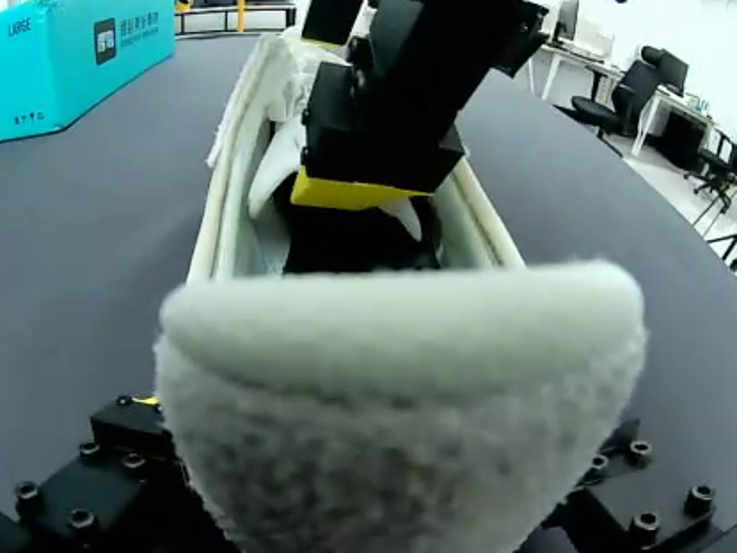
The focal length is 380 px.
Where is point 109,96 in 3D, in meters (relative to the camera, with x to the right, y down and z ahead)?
(-0.342, -0.225, 0.362)

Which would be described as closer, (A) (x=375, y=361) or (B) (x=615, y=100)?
(A) (x=375, y=361)

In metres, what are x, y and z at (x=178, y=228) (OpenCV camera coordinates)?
(-0.110, -0.026, 0.197)

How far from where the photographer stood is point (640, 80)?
2.076 metres

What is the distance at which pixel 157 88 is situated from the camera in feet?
1.278

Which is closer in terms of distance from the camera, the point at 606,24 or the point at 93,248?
the point at 93,248

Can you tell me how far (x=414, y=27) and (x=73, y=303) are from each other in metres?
0.190

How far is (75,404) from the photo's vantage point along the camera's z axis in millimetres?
111

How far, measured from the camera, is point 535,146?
0.370m

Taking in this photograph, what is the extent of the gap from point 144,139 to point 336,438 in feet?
1.111

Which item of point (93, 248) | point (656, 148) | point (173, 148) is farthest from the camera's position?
point (656, 148)

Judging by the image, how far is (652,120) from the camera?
307.0 centimetres

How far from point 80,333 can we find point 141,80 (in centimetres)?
45.7

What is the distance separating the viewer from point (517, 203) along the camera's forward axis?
26.5 cm

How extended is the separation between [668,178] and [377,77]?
4072 mm

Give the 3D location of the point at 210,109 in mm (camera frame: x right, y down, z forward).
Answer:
(-165, -170, 337)

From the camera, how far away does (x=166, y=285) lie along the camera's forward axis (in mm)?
165

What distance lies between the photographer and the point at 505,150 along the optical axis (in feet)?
1.121

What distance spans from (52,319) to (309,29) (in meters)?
0.184

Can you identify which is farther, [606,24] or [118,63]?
[606,24]

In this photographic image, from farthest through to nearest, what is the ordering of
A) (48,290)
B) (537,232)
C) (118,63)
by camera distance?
(118,63)
(537,232)
(48,290)

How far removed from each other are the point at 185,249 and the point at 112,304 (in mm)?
51

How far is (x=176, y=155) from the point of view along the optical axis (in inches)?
10.19
